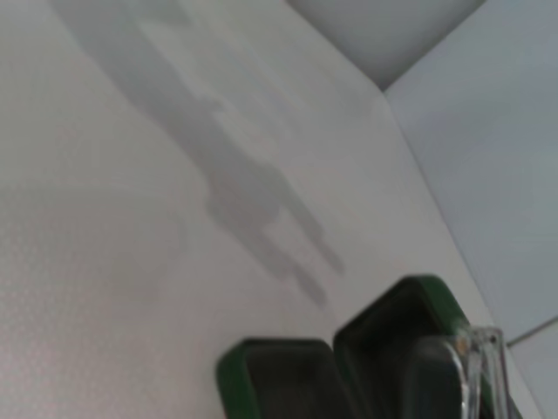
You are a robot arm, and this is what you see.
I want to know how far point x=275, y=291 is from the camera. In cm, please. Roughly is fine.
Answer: 26 centimeters.
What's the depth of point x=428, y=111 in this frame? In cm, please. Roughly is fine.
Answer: 62 centimeters.
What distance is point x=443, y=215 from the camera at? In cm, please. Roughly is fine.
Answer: 57 centimeters.
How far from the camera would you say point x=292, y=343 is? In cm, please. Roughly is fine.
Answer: 23 centimeters.
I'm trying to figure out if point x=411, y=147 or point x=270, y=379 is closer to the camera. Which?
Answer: Point x=270, y=379.
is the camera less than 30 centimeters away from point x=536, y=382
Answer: No.
